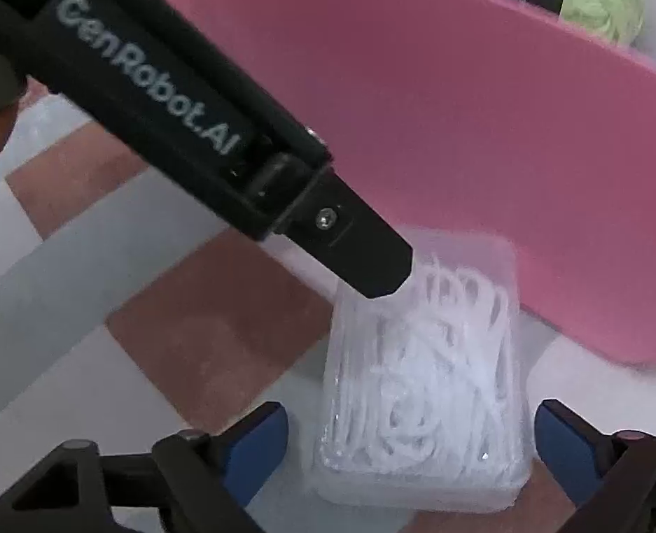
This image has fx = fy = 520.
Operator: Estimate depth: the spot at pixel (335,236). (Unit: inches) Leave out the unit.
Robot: 4.7
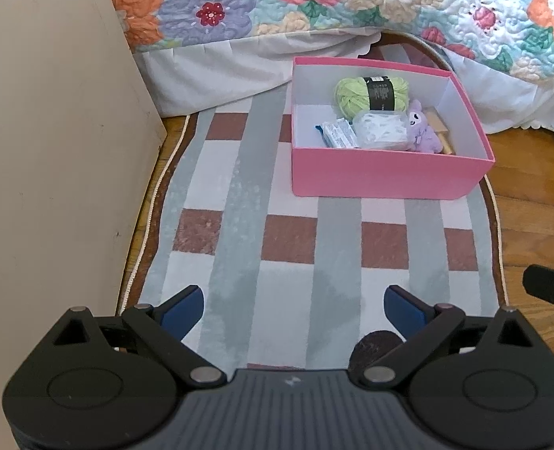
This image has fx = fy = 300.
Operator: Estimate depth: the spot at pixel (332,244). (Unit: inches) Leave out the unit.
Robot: 15.4
